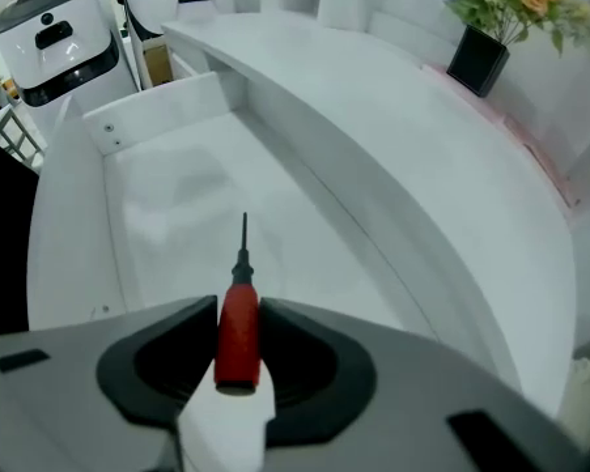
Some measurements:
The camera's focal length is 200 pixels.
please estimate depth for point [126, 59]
21 inches
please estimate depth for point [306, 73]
7 inches
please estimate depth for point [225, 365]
4 inches
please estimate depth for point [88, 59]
13 inches
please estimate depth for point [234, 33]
10 inches
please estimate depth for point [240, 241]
9 inches
